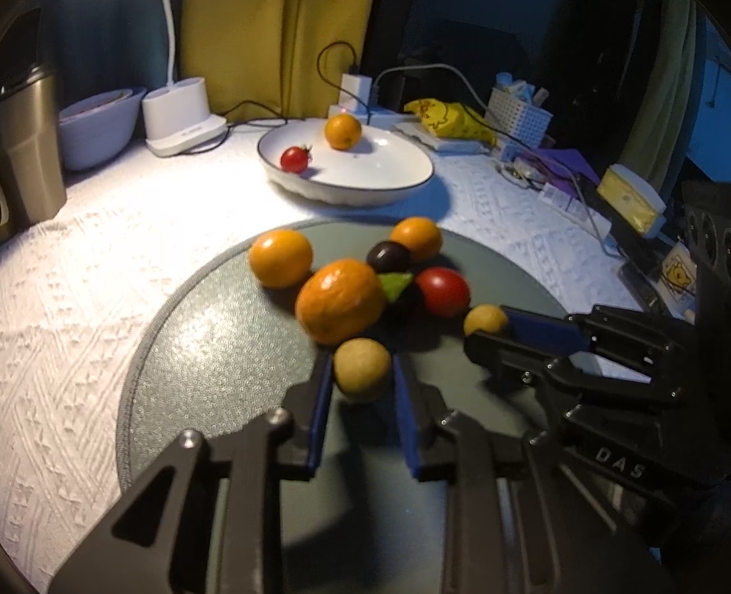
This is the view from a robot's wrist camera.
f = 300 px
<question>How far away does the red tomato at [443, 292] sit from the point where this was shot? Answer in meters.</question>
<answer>0.160 m</answer>
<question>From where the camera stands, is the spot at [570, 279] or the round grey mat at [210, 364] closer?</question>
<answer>The round grey mat at [210, 364]</answer>
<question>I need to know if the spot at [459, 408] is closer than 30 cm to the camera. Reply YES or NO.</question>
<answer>YES</answer>
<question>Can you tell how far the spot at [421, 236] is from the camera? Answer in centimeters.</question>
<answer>18.7 cm</answer>
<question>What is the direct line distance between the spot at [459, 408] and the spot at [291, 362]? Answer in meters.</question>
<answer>0.091 m</answer>
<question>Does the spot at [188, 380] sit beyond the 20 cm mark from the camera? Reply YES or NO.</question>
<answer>NO</answer>
